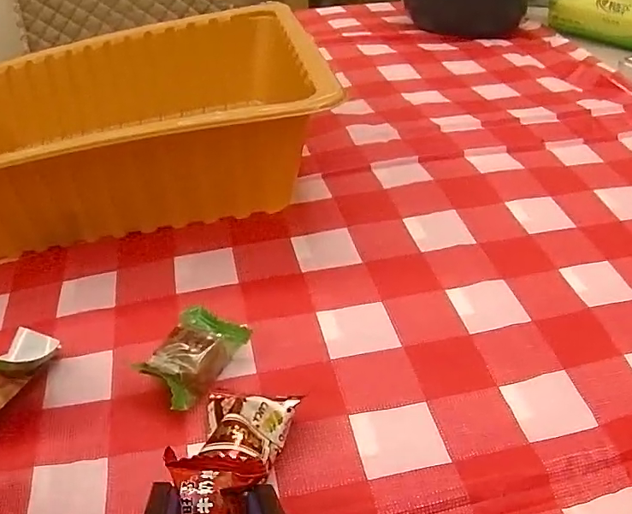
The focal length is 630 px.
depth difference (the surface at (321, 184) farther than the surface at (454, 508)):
16.7 cm
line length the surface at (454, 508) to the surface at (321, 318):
10.2 cm
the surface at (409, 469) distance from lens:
19.5 cm
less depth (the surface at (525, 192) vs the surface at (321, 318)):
the surface at (321, 318)
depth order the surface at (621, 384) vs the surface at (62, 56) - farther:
the surface at (62, 56)
